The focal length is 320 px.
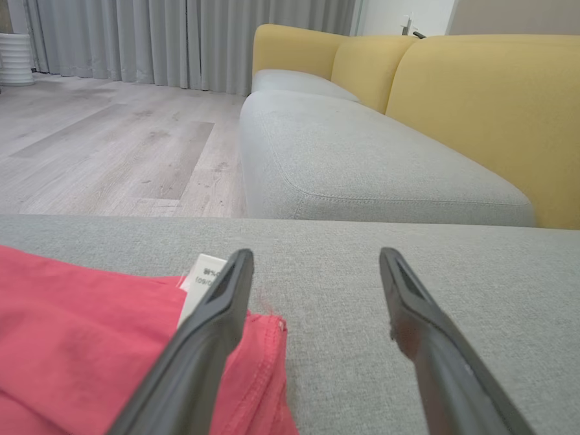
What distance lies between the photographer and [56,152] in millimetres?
1406

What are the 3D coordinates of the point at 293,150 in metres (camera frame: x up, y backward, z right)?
(0.137, -0.658, 0.009)

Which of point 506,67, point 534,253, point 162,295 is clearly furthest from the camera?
point 506,67

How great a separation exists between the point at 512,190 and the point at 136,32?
3436 mm

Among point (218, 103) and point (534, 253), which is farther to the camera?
point (218, 103)

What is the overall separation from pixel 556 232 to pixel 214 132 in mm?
1841

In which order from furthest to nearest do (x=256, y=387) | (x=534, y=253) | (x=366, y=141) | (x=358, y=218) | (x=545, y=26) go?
(x=545, y=26) → (x=366, y=141) → (x=358, y=218) → (x=534, y=253) → (x=256, y=387)

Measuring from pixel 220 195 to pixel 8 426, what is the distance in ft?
3.722

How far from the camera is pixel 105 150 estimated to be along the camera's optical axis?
1.497 metres

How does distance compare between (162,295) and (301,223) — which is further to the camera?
(301,223)

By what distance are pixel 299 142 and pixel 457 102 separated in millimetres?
613

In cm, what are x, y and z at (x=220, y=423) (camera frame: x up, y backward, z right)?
(-8.2, -12.3, -2.8)

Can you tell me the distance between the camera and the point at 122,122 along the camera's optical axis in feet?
6.338

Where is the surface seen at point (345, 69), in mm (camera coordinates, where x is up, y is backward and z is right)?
(991, -2140, 377)

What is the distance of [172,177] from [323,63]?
175.3 centimetres

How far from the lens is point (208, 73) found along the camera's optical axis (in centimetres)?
324.8

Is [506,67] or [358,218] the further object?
[506,67]

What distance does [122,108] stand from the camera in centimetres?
221.2

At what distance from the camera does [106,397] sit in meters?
0.116

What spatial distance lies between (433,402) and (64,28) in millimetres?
3902

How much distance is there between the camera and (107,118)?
1961mm

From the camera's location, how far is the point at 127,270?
9.21 inches

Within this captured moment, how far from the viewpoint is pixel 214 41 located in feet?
10.267
